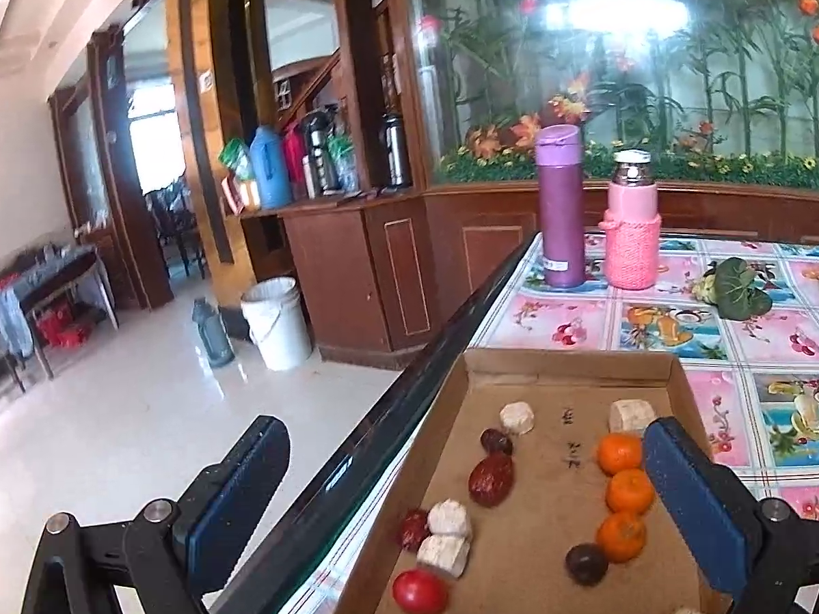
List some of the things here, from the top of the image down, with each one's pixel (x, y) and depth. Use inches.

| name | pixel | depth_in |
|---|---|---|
| purple thermos bottle | [559, 149] | 20.2 |
| blue plastic jug | [269, 168] | 62.3 |
| pink bottle | [631, 223] | 20.1 |
| white plastic bucket | [271, 309] | 69.2 |
| white candy block | [633, 415] | 11.6 |
| white candy block | [517, 418] | 12.9 |
| dried red date | [492, 440] | 12.2 |
| small orange fruit | [616, 453] | 10.4 |
| dried red date | [491, 480] | 10.4 |
| small orange fruit | [632, 490] | 9.2 |
| white candy block | [449, 517] | 9.1 |
| dried red date | [413, 529] | 9.2 |
| small orange fruit | [621, 536] | 8.0 |
| white candy block | [447, 554] | 8.3 |

